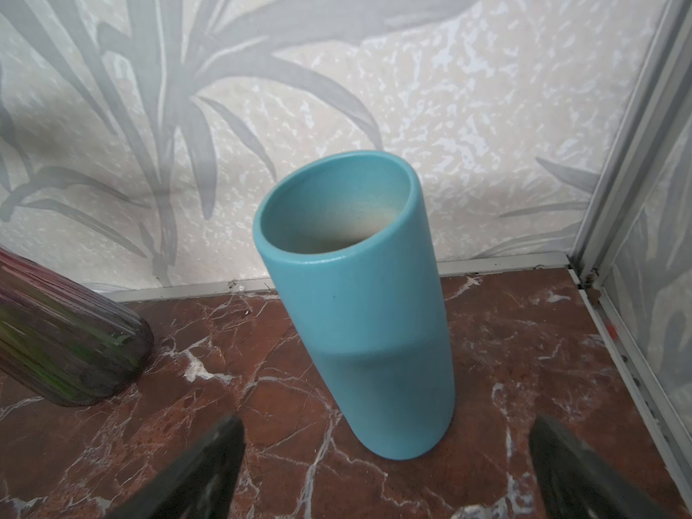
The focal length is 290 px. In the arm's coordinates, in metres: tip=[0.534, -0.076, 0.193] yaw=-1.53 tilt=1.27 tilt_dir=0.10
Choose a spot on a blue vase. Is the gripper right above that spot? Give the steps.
Blue vase: pixel (341, 224)
Spot straight below the gripper: (424, 514)
Error right in the picture ≈ -0.022 m
Error up in the picture ≈ 0.098 m
Picture right, in the arm's axes = (cos(yaw), sin(yaw)) = (cos(-1.53), sin(-1.53)) = (0.041, -0.999)
Picture up, in the arm's axes = (-sin(yaw), cos(yaw)) = (0.999, 0.041)
Move = error right × picture right + error up × picture up = -0.022 × (0.041, -0.999) + 0.098 × (0.999, 0.041) = (0.097, 0.026) m
Goal = tip + move = (0.534, -0.076) + (0.097, 0.026) = (0.631, -0.050) m
Length of the move = √(0.097² + 0.026²) = 0.100 m
Lined up (within 0.02 m)? 0.100 ≥ 0.02, so no
